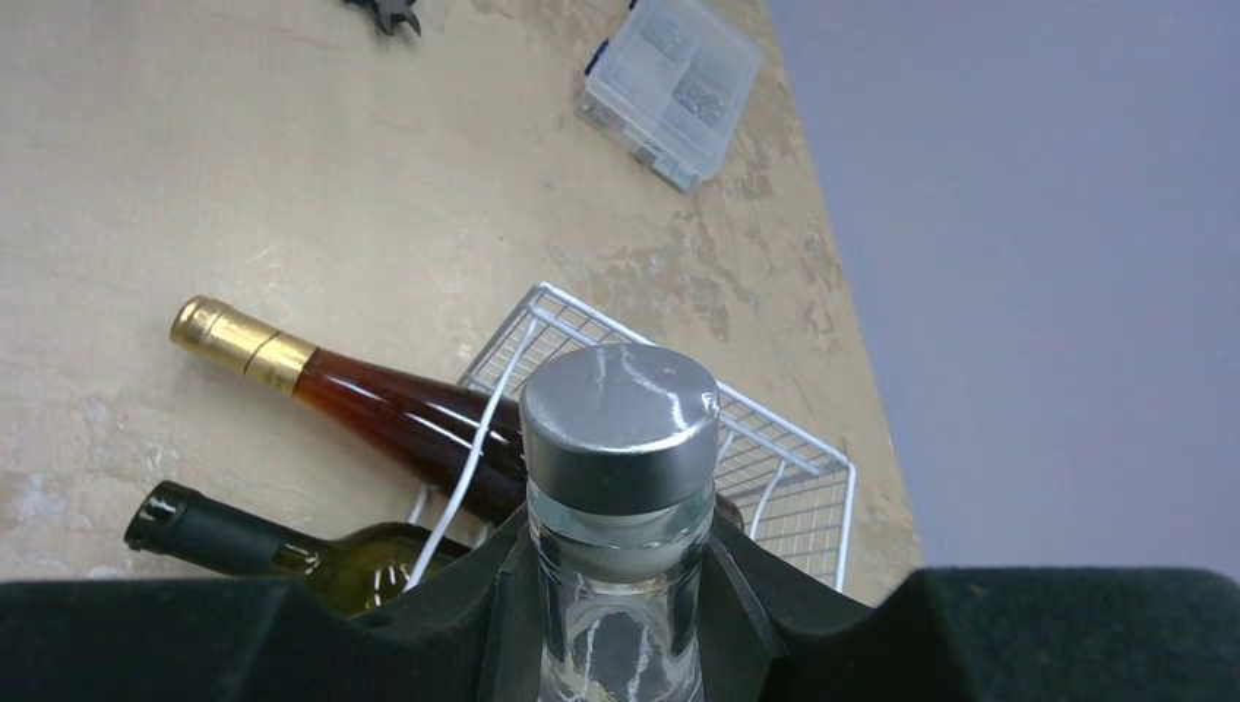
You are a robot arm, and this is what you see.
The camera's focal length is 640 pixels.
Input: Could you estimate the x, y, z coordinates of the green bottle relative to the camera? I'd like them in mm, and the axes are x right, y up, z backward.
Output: (-127, -97, -289)
